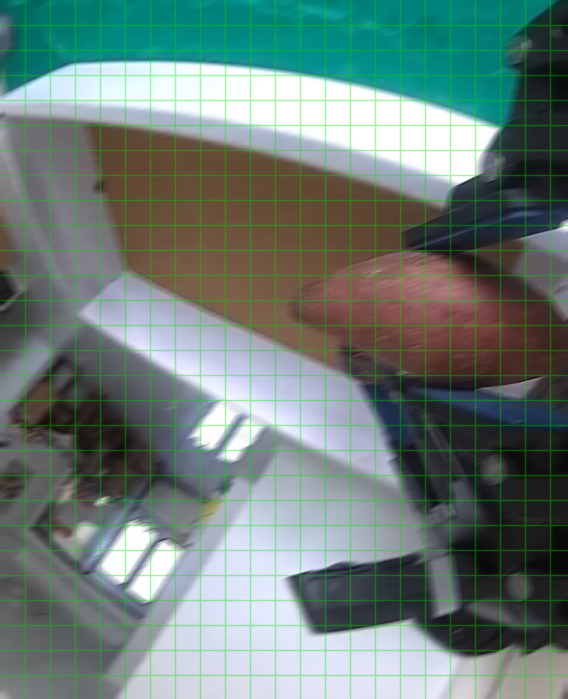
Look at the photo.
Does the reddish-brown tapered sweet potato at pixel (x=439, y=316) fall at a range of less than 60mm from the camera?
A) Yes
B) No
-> B
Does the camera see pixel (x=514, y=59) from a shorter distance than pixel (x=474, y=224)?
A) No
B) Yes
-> B
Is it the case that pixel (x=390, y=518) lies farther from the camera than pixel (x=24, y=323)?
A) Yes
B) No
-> B
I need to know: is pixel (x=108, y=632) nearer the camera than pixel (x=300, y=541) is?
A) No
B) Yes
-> A
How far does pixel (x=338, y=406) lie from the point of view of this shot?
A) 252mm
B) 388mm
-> B
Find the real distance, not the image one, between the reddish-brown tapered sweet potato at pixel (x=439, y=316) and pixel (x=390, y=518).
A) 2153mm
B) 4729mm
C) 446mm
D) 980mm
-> A
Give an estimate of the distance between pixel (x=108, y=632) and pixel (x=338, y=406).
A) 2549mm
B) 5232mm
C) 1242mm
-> B
